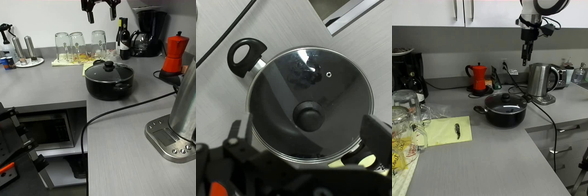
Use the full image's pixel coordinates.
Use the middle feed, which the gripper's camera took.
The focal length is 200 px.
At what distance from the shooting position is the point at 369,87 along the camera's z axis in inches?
15.28

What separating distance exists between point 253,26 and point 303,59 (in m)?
0.168

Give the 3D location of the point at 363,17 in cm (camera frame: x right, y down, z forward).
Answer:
(14.8, -17.3, 45.4)

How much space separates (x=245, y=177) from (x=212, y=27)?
17.75 inches

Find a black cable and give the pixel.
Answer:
(202,59)

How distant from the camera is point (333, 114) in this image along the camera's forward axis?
41.3 centimetres

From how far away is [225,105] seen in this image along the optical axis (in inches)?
20.69

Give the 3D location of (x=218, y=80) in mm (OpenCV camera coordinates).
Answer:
(-196, -47, 502)

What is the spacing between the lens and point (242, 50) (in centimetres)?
46.2

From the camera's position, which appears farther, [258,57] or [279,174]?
[258,57]

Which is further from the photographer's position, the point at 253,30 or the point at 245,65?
the point at 253,30

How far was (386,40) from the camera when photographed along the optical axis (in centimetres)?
46.9

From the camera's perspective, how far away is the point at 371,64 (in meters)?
0.487

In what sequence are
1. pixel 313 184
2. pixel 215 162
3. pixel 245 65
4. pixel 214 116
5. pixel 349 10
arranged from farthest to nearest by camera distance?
pixel 214 116 → pixel 349 10 → pixel 245 65 → pixel 215 162 → pixel 313 184

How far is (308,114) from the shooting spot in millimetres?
360

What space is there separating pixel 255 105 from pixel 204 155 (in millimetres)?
328

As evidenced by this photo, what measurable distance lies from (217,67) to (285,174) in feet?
1.518

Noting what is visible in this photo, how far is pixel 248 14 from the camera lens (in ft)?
1.471
